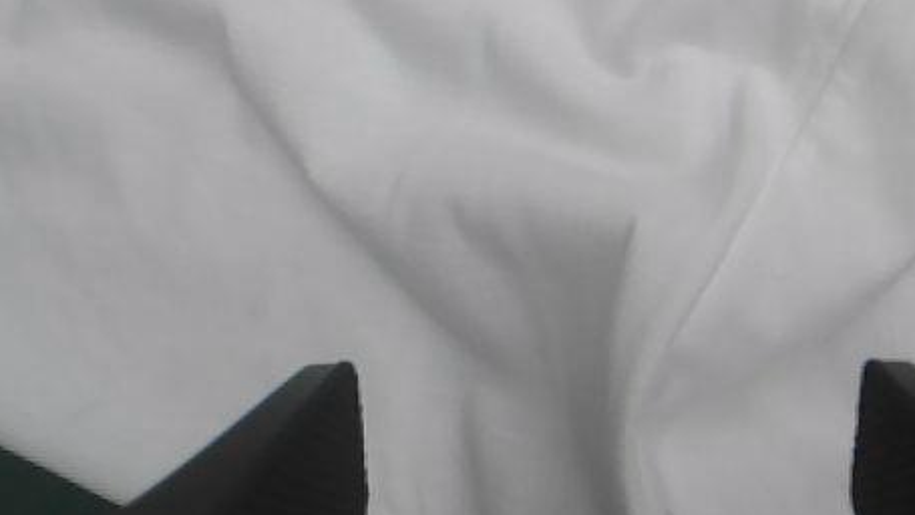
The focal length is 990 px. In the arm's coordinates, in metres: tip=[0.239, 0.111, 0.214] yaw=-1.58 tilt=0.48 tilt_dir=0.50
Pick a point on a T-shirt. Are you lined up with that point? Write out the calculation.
T-shirt: pixel (564, 83)
Going straight down, the gripper lands at: (722, 331)
Offset right in the image ≈ -0.043 m
Offset up in the image ≈ 0.064 m
Image right, in the arm's axes = (cos(yaw), sin(yaw)) = (cos(-1.58), sin(-1.58)) = (-0.009, -1.000)
Image up, in the arm's axes = (-sin(yaw), cos(yaw)) = (1.000, -0.009)
Move = offset right × image right + offset up × image up = -0.043 × (-0.009, -1.000) + 0.064 × (1.000, -0.009) = (0.064, 0.042) m
Goal = tip + move = (0.239, 0.111) + (0.064, 0.042) = (0.303, 0.153) m
Distance to move = √(0.064² + 0.042²) = 0.077 m
Lined up (within 0.02 m)? 0.077 ≥ 0.02, so no
